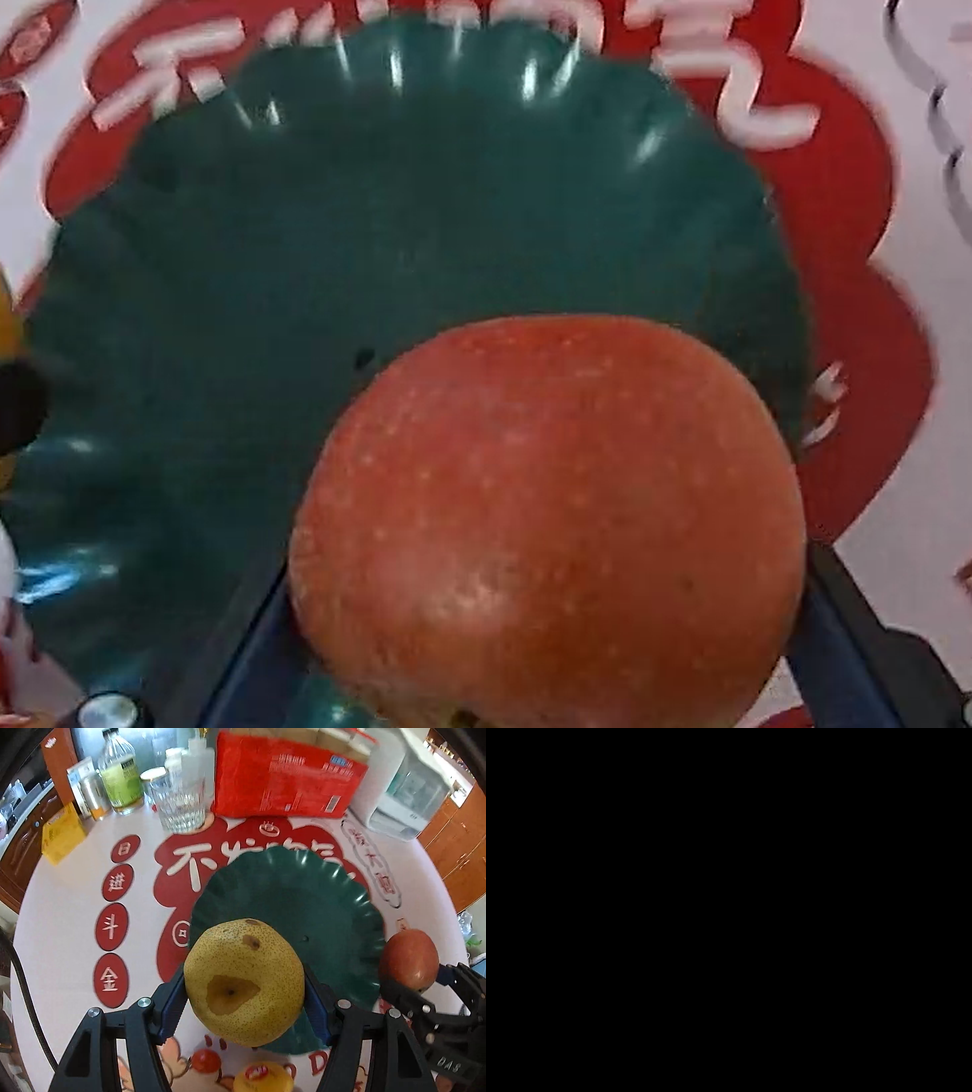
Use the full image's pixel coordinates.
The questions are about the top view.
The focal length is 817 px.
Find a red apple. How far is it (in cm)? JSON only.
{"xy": [547, 539], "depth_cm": 8.5}
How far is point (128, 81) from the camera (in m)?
0.312
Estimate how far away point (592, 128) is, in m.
0.240
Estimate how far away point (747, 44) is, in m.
0.274
